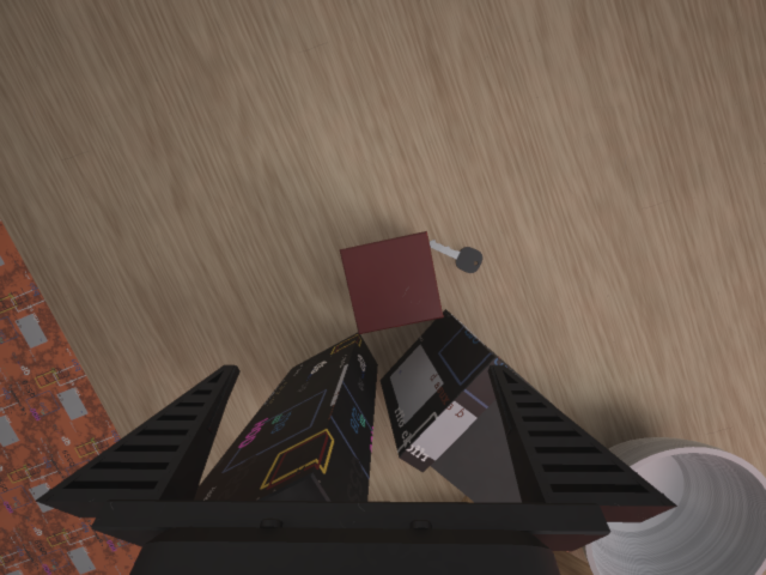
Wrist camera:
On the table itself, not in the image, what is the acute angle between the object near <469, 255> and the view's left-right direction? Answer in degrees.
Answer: About 24°
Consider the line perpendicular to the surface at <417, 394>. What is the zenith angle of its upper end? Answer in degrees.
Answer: About 78°
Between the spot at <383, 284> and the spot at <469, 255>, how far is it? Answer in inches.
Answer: About 4 in
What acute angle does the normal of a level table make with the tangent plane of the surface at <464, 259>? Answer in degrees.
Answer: About 90°
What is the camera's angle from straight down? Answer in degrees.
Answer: About 8°
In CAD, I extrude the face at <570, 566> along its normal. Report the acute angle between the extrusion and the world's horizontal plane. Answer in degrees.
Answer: About 0°
